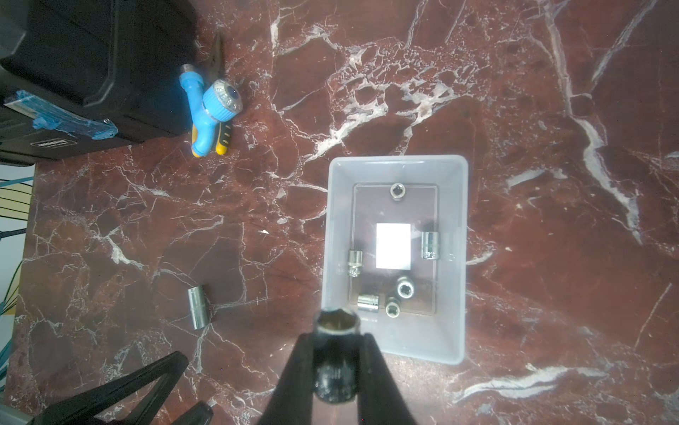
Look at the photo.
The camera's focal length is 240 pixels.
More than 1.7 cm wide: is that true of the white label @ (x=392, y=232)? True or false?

True.

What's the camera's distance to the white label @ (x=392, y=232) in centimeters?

~25.9 cm.

